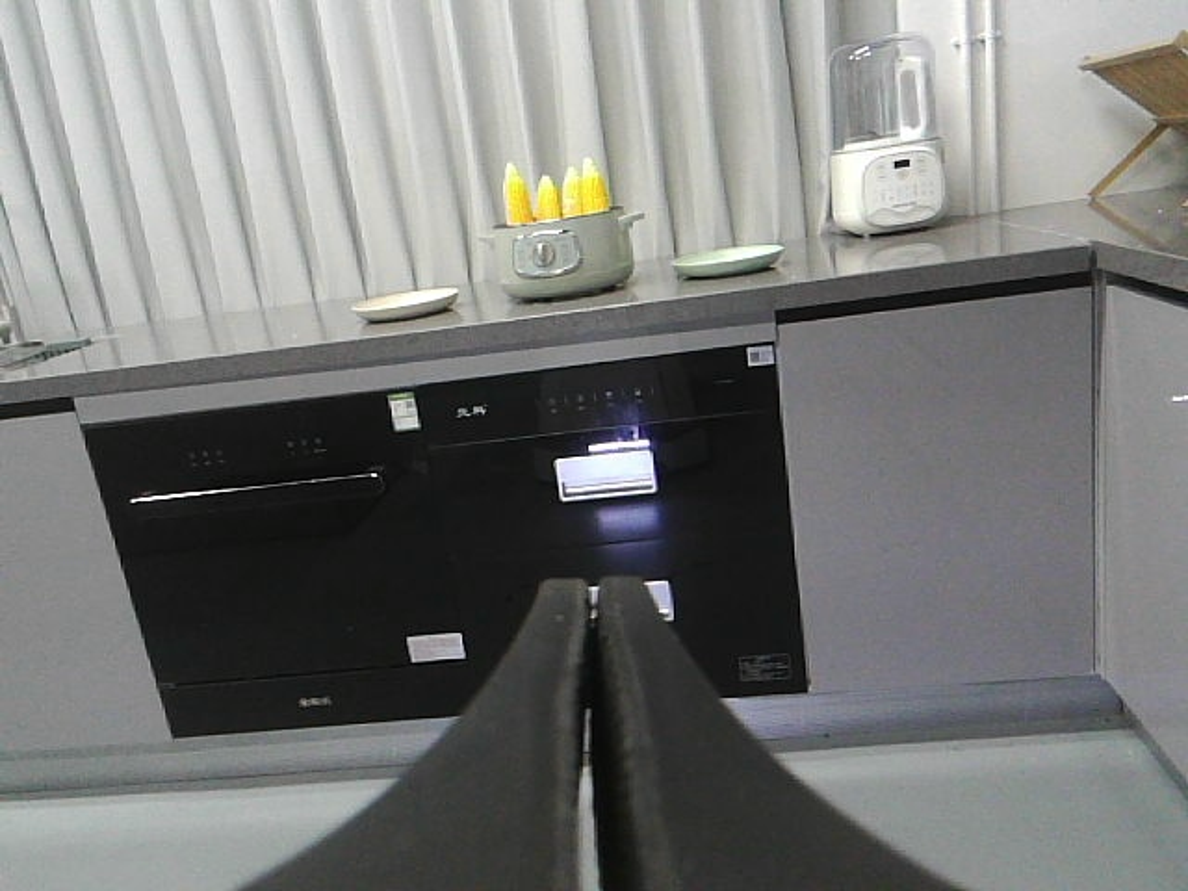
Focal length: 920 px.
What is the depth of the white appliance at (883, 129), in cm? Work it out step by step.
Physical span ≈ 36.3 cm
Endpoints: (876, 41), (891, 228)
Span in the image = sqrt((891 - 876)^2 + (228 - 41)^2) = 188 px
Depth = focal length * physical span / span in the image = 920 * 36.3 / 188 = 177.6 cm
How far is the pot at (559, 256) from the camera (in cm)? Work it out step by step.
Physical span ≈ 23.3 cm
Endpoints: (498, 266), (630, 246)
Span in the image = sqrt((630 - 498)^2 + (266 - 246)^2) = 134 px
Depth = focal length * physical span / span in the image = 920 * 23.3 / 134 = 160.0 cm
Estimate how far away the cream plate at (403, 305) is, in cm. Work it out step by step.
Physical span ≈ 18.2 cm
Endpoints: (353, 311), (455, 299)
Span in the image = sqrt((455 - 353)^2 + (311 - 299)^2) = 103 px
Depth = focal length * physical span / span in the image = 920 * 18.2 / 103 = 162.6 cm
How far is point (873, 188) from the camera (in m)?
1.754
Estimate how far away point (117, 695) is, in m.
1.741
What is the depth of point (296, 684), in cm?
170.1
